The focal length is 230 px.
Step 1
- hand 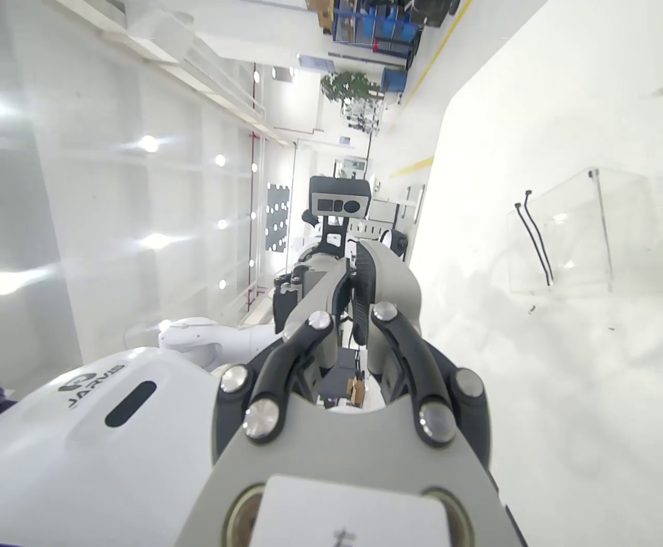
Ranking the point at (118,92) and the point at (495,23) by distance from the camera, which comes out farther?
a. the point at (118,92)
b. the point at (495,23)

a

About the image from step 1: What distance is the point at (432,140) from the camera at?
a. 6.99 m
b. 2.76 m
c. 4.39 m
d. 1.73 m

b

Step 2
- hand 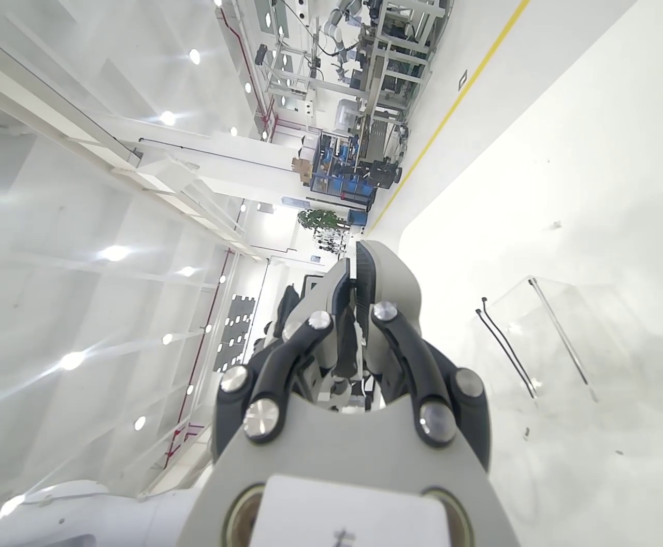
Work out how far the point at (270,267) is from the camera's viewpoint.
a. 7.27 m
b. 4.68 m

a

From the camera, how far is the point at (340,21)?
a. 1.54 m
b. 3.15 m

b

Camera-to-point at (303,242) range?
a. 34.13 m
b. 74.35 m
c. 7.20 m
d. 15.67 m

c

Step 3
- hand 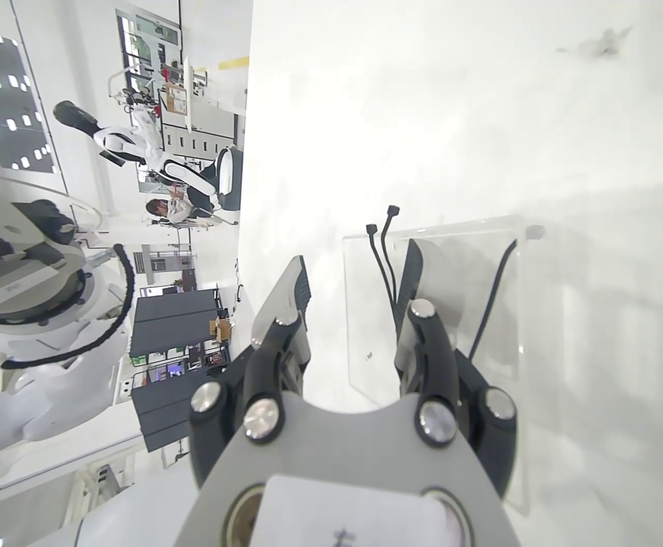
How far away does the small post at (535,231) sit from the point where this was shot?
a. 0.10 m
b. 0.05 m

a

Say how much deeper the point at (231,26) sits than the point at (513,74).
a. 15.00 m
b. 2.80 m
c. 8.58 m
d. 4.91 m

b

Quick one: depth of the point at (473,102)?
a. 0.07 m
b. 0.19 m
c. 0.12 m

c

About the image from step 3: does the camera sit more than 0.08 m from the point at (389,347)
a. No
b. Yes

b

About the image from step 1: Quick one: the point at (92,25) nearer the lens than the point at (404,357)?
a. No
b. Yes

a

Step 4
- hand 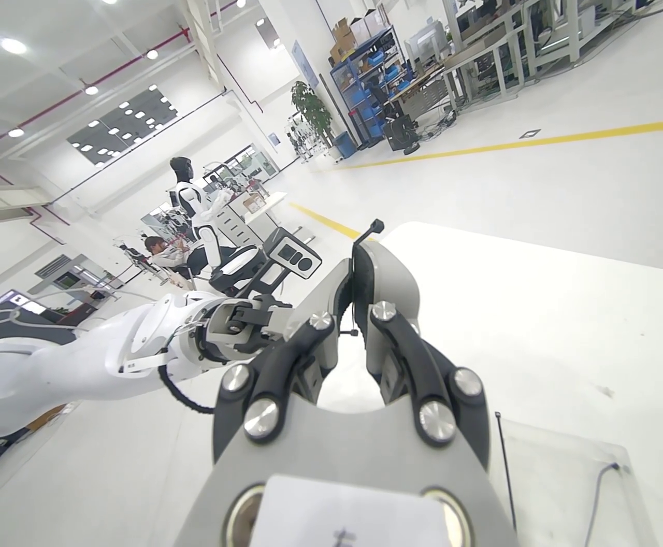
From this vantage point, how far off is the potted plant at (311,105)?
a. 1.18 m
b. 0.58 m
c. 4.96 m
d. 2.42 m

c

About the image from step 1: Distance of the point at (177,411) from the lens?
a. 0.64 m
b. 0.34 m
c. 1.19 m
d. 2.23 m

b

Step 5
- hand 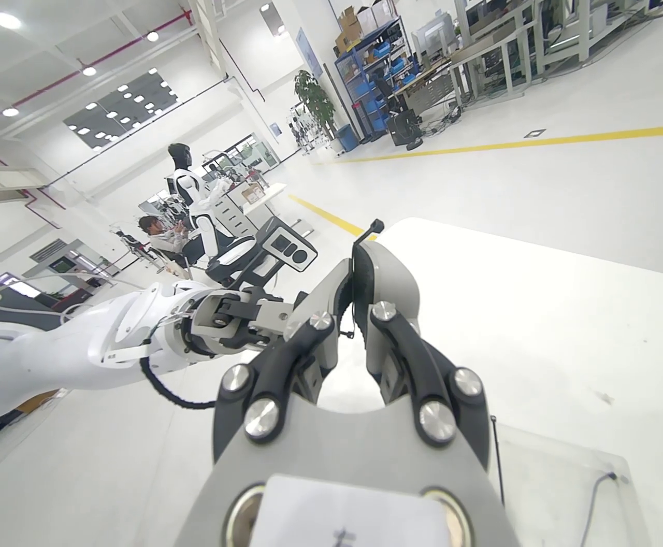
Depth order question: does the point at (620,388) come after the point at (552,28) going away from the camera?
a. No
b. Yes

a

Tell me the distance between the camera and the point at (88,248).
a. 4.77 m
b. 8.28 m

a

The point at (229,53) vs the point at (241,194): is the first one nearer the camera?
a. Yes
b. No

b

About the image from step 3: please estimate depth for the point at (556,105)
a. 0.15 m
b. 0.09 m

b

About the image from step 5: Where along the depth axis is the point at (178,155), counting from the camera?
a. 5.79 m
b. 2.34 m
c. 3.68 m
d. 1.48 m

b

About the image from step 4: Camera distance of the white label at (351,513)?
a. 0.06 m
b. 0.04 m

b

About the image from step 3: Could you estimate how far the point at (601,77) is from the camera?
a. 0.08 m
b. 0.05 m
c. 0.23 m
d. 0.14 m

a

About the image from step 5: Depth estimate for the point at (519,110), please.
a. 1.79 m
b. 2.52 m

b

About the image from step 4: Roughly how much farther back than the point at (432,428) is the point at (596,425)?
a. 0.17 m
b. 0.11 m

a

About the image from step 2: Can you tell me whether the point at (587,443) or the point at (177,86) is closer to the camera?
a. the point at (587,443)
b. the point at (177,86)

a

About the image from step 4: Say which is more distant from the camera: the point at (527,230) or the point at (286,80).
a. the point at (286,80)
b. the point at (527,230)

a

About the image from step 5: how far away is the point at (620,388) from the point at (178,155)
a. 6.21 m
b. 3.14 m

b

